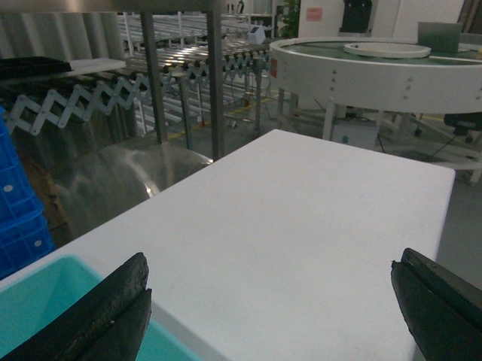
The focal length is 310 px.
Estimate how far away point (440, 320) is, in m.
0.080
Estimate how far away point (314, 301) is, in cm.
40.0
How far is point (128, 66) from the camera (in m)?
1.728
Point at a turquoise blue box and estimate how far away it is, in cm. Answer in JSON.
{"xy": [41, 301], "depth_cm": 31.4}
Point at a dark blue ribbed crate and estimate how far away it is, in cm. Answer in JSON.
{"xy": [19, 218], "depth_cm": 47.7}
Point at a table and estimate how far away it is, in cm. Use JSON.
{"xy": [301, 218], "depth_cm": 56.2}
